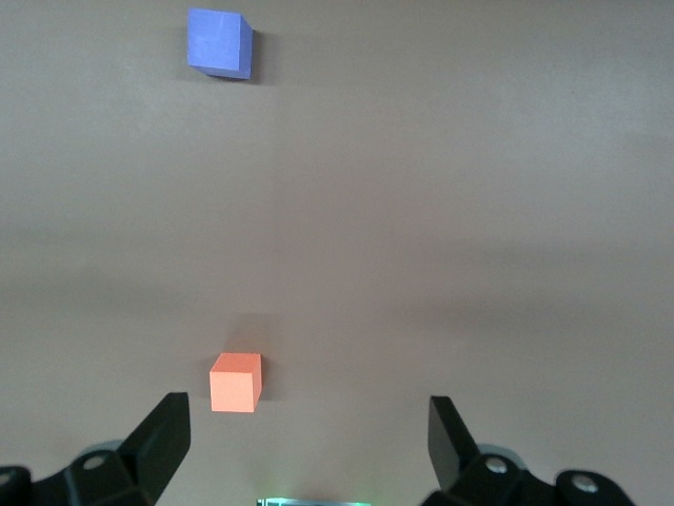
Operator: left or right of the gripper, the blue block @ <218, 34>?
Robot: Left!
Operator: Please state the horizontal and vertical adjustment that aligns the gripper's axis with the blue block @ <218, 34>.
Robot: Move 12.4 cm left and 27.4 cm up.
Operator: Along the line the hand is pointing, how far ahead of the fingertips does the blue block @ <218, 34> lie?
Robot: The blue block @ <218, 34> is 33.2 cm ahead.
